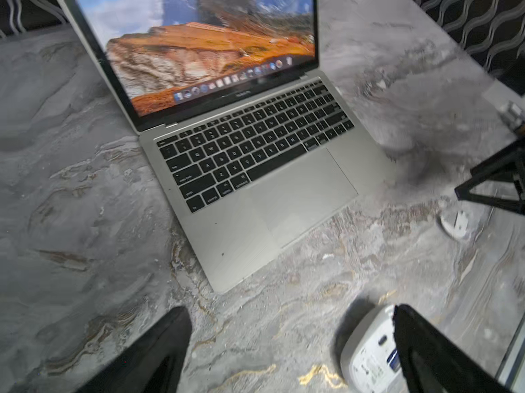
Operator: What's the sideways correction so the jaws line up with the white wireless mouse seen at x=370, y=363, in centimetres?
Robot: right 8.0 centimetres
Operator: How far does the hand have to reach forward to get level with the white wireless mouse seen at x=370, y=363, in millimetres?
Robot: approximately 74 millimetres
